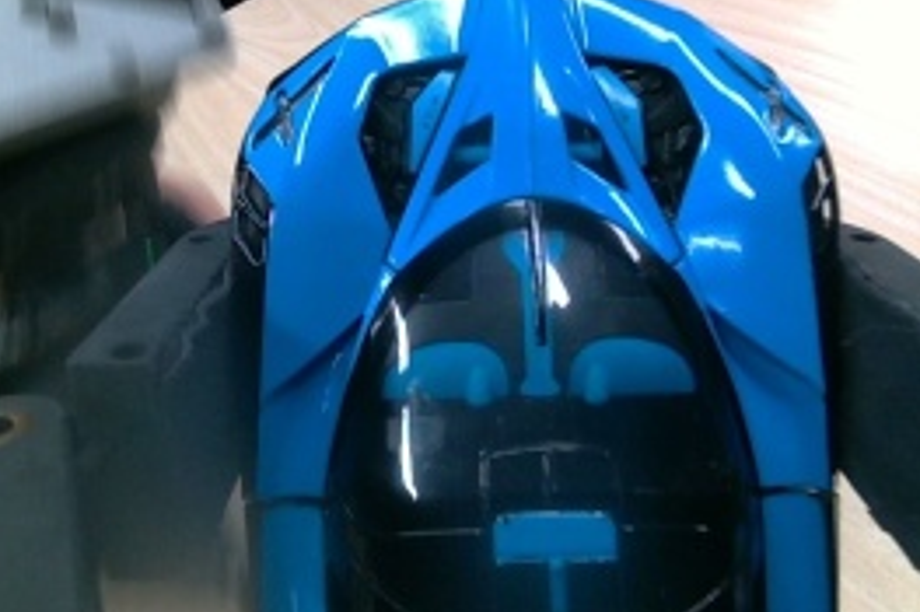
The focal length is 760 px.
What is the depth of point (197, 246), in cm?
8.6
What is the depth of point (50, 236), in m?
0.15
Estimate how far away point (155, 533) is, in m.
0.07
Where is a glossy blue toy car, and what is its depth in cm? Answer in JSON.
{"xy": [533, 190], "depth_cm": 7.1}
